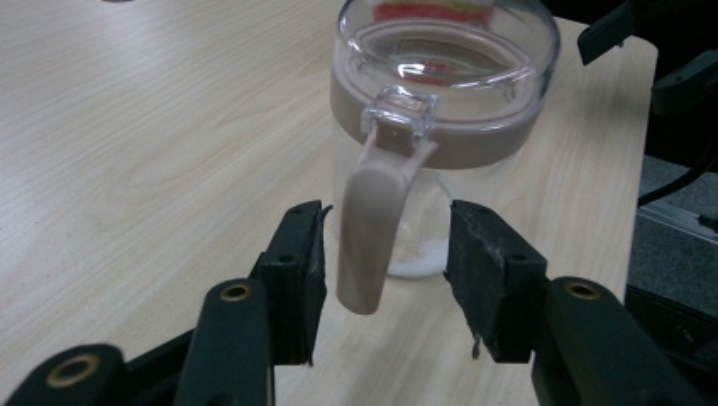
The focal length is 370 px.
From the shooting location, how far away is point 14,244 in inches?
6.97

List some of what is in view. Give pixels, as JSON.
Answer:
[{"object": "clear jug", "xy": [441, 127]}]

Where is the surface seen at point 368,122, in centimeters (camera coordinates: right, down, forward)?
(0.3, -2.3, 10.7)

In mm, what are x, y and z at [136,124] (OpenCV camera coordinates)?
(-148, -52, 242)

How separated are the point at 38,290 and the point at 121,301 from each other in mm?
38

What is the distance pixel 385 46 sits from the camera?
0.493ft

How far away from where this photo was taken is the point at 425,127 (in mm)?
107

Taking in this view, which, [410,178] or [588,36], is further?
[588,36]

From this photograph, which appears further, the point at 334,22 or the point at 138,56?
the point at 334,22

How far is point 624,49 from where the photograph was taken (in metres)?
0.368

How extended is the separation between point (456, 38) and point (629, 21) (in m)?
0.190

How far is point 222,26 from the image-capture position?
344mm

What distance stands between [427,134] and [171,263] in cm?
13.9

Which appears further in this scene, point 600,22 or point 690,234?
point 690,234

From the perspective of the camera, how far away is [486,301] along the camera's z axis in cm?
8.0

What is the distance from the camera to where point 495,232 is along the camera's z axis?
8.5 centimetres

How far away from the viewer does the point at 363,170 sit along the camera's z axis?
104 millimetres

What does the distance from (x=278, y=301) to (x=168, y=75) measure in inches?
10.79
